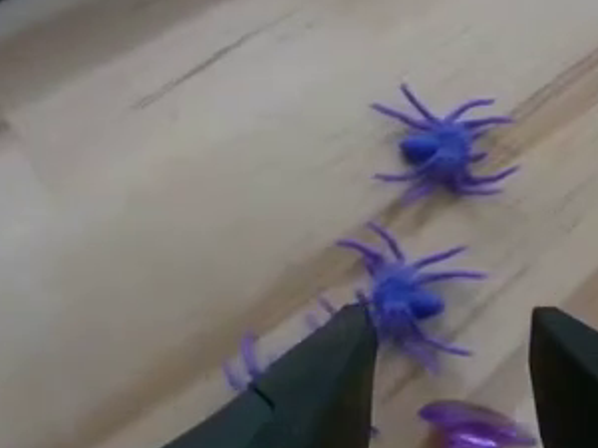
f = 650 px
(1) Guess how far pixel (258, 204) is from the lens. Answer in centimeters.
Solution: That's 14.2 centimeters.
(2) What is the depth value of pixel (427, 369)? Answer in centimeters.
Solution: Close to 13.2 centimeters.
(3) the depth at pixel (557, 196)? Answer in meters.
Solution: It's 0.145 meters away.
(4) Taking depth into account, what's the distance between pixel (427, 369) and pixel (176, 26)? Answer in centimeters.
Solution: 9.6 centimeters or so.
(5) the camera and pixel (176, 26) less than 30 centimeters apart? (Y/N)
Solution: Y
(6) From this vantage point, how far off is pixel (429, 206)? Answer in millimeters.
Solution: About 143 millimeters.
